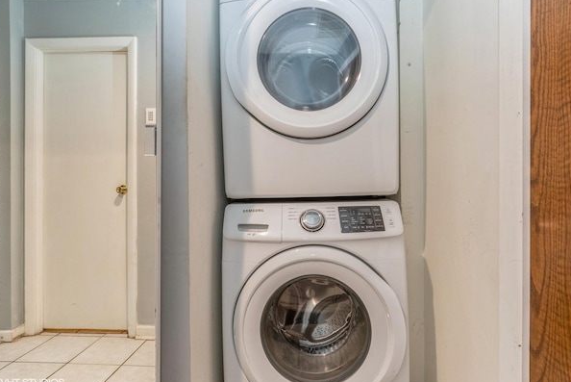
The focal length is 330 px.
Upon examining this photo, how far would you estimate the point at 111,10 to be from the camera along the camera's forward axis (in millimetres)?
1998

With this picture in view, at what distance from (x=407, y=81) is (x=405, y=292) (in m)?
0.82

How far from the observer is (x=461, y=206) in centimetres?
96

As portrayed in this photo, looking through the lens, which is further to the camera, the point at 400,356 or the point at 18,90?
the point at 18,90

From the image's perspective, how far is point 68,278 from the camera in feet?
6.73

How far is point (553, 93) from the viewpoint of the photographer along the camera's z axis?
62 cm

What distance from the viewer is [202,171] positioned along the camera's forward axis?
1.02 meters

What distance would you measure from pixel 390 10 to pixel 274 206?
795mm

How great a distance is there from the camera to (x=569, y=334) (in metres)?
0.59

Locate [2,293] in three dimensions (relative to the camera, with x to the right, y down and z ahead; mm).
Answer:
(-1695, 615, 2010)

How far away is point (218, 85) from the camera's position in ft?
4.03

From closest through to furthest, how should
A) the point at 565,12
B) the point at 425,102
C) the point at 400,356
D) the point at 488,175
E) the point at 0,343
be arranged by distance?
the point at 565,12
the point at 488,175
the point at 400,356
the point at 425,102
the point at 0,343

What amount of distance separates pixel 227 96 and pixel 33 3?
1.83m

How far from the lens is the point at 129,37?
1981mm

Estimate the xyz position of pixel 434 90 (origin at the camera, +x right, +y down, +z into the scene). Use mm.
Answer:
(542, -362, 1163)

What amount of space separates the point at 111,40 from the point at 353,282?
1.99 m

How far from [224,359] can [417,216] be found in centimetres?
88

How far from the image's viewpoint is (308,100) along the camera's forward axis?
45.3 inches

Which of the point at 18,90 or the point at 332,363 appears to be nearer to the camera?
the point at 332,363

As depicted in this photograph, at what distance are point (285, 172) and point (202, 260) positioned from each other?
390 millimetres

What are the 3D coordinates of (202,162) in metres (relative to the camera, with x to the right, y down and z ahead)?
(-0.26, -0.09, 1.02)

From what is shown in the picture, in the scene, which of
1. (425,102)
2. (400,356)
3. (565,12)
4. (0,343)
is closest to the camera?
(565,12)
